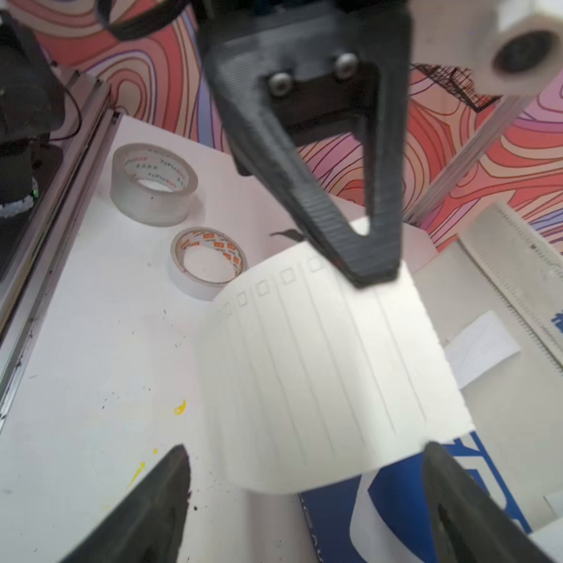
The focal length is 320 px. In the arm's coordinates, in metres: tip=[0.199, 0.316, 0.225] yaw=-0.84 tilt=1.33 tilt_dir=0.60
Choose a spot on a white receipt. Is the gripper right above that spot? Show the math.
White receipt: at (329, 384)
Where the gripper would land: (295, 472)
Offset right in the image: about 0.000 m
Offset up in the image: about 0.020 m
Image right, in the arm's axes = (cos(yaw), sin(yaw)) = (cos(-0.84), sin(-0.84)) = (0.667, -0.745)
Image up, in the arm's axes = (-sin(yaw), cos(yaw)) = (0.745, 0.667)
Move = offset right * image right + offset up * image up = 0.000 * (0.667, -0.745) + 0.020 * (0.745, 0.667) = (0.015, 0.013) m
Goal = tip + move = (0.199, 0.316) + (0.015, 0.013) = (0.214, 0.329) m
Distance to move = sqrt(0.015^2 + 0.013^2) = 0.01985 m
Lined up (within 0.02 m)? 0.01985 < 0.02, so yes
